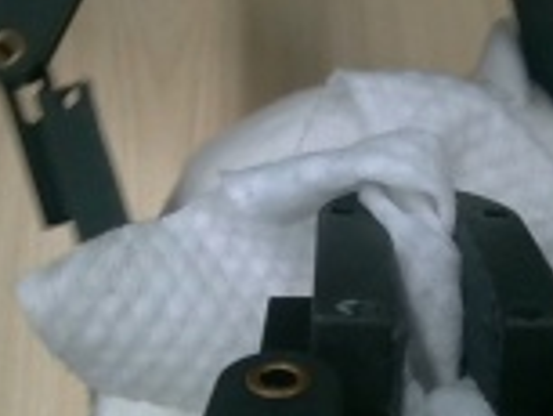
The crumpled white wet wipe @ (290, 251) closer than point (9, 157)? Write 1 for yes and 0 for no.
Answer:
1
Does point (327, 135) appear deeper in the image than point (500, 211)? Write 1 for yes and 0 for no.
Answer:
1
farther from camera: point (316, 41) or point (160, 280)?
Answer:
point (316, 41)
